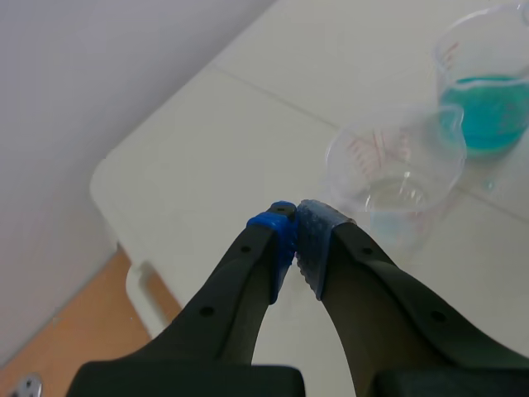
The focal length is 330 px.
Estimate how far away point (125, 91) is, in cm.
55.6
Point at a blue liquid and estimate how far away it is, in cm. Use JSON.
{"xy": [497, 111], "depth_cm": 27.0}
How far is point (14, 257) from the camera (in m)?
0.57
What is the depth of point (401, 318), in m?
0.07
